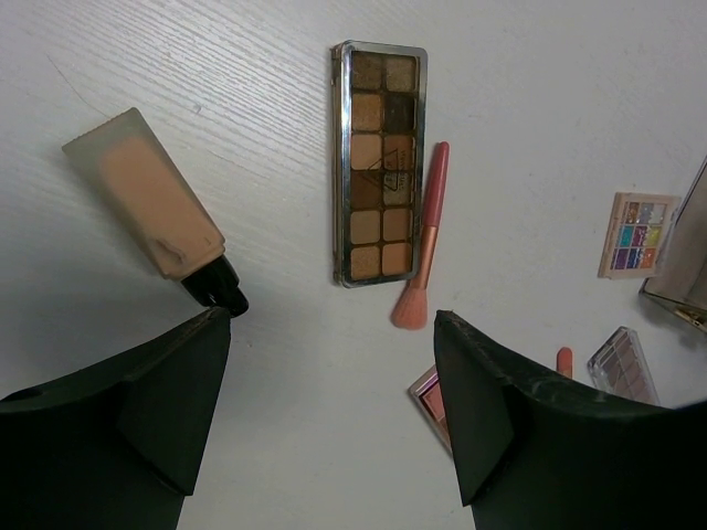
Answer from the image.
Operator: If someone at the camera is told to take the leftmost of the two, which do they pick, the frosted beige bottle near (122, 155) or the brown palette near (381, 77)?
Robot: the frosted beige bottle
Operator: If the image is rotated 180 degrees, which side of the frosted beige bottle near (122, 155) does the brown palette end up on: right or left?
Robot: left
